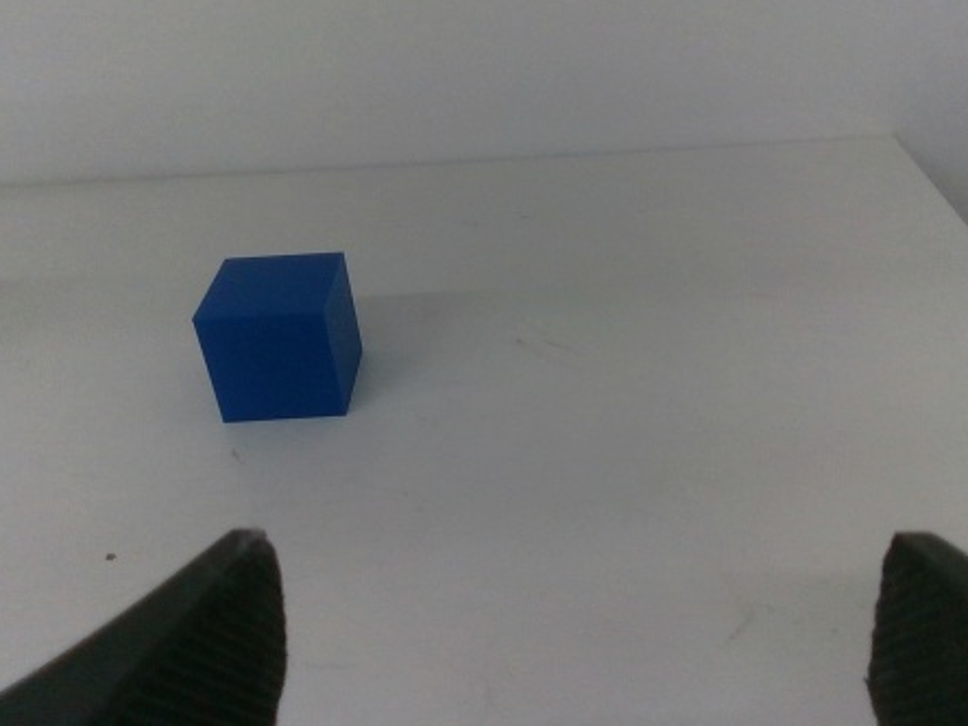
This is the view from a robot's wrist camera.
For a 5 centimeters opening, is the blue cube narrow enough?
no
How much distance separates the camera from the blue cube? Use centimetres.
It's about 38.2 centimeters away.
